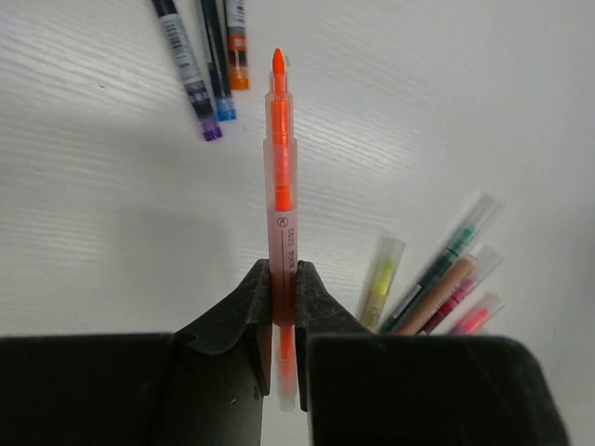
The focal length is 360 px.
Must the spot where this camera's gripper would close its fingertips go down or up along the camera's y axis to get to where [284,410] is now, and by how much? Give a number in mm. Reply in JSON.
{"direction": "down", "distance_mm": 105}

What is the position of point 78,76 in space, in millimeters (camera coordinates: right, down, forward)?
(-101, -69, 163)

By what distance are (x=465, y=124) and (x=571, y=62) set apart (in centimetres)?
9.7

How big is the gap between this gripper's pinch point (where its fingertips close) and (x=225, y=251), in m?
0.070

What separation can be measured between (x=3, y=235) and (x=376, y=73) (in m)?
0.210

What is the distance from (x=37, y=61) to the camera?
0.515 ft

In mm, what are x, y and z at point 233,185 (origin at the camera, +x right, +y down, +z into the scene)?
(-36, -24, 200)

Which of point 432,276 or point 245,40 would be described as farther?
point 432,276

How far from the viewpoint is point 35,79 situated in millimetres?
158

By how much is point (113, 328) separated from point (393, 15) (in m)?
0.235

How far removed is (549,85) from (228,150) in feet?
0.760

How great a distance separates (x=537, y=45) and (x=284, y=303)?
252mm

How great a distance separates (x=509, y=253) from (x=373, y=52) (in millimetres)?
191

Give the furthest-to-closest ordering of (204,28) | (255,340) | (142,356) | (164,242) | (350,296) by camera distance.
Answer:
(350,296)
(164,242)
(204,28)
(255,340)
(142,356)

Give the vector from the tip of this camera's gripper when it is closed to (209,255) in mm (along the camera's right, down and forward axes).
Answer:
(-45, -1, 57)

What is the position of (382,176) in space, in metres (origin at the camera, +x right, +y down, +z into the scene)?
(0.052, -0.033, 0.230)

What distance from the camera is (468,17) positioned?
220 mm

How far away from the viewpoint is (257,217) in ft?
0.689

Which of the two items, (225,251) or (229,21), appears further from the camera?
(225,251)

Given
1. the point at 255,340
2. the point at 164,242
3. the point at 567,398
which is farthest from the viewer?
the point at 567,398

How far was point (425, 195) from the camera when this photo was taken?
0.802ft

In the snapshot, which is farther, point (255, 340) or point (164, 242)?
point (164, 242)

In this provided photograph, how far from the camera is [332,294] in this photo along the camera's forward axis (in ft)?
0.791

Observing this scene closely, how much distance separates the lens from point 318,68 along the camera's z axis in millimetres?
198

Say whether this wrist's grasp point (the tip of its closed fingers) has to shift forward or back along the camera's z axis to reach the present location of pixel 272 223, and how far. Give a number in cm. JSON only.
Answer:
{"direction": "back", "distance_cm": 3.1}

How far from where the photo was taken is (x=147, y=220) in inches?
7.48

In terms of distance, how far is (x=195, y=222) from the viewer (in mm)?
199
